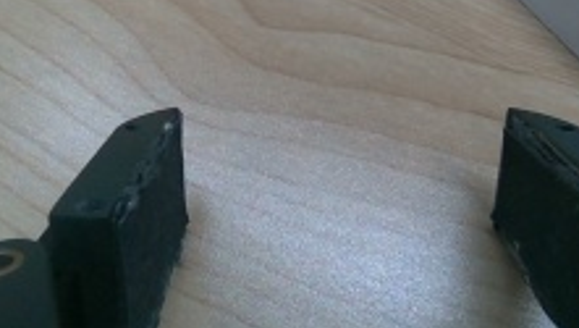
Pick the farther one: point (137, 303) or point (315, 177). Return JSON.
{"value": "point (315, 177)"}
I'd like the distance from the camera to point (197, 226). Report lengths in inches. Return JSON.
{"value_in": 4.4}
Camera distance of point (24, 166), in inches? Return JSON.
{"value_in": 4.6}
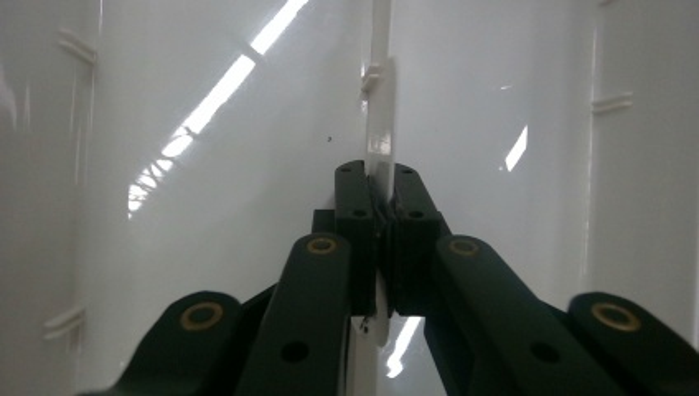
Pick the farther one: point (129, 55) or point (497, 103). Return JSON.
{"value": "point (497, 103)"}
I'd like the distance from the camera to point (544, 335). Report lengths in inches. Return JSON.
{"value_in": 2.1}
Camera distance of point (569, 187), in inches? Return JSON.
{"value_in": 5.1}
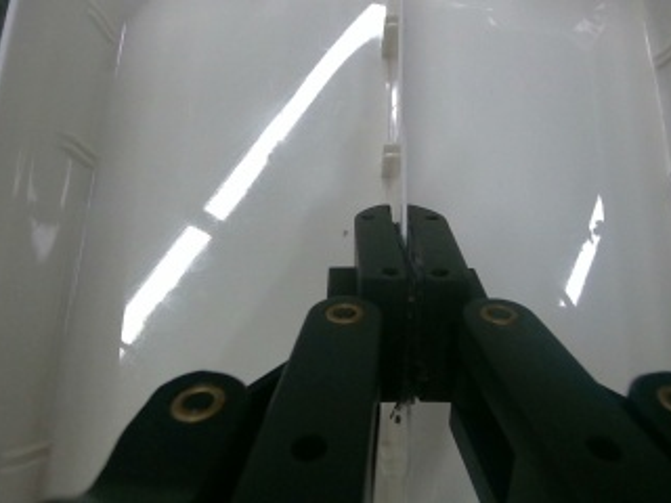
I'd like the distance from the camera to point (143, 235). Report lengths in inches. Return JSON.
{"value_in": 7.0}
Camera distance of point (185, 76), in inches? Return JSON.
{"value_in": 7.5}
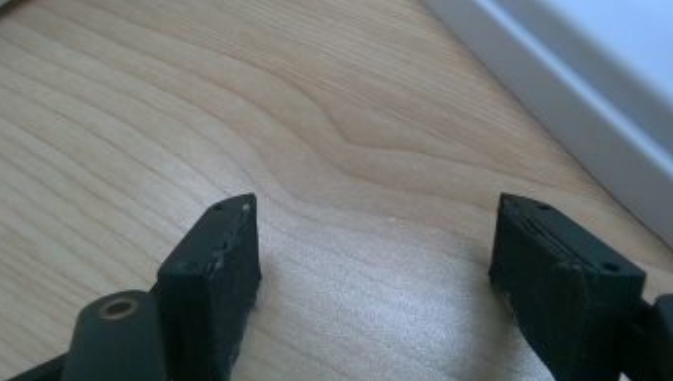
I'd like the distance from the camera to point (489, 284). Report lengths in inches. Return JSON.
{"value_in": 4.2}
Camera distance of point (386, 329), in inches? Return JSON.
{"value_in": 4.0}
